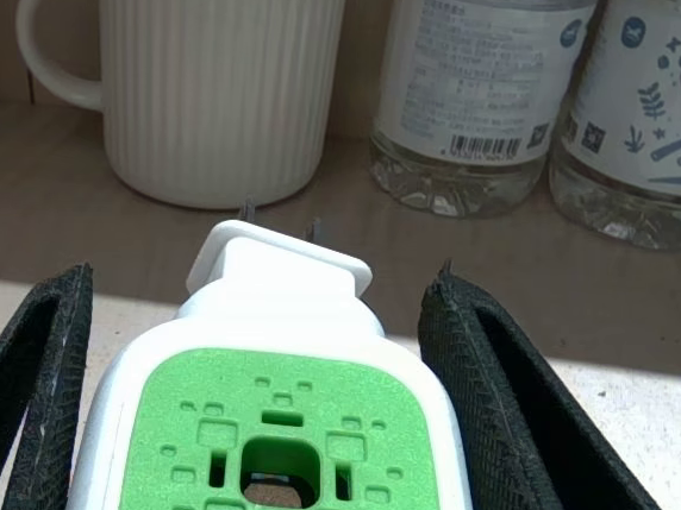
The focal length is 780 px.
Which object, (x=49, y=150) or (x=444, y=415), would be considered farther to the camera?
(x=49, y=150)

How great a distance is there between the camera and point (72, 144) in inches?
13.58

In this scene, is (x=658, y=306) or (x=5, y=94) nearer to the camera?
(x=658, y=306)

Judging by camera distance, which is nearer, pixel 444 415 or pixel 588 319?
pixel 444 415

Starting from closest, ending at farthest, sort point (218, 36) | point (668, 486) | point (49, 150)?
point (668, 486) → point (218, 36) → point (49, 150)

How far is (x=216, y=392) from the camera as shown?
3.53 inches

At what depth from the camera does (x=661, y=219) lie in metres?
0.33

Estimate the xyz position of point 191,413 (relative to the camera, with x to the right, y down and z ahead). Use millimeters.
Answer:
(-17, 18, 87)

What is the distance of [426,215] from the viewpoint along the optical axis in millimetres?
334

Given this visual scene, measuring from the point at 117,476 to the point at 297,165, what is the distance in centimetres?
25.7

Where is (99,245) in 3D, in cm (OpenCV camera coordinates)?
(-9.0, -0.4, 28.1)

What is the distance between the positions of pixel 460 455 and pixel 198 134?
22.8 cm

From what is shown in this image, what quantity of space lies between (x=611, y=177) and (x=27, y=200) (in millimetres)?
229

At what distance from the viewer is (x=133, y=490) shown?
7.8 cm

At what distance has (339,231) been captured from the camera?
317mm

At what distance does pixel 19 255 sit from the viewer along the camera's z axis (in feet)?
0.88

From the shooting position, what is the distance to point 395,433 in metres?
0.09

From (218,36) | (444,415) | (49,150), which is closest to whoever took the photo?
(444,415)

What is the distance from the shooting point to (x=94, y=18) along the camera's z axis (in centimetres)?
33.8

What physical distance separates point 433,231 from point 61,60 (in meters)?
0.18

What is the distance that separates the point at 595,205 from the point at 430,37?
0.10 metres

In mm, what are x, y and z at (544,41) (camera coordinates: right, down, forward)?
(70, -76, 304)
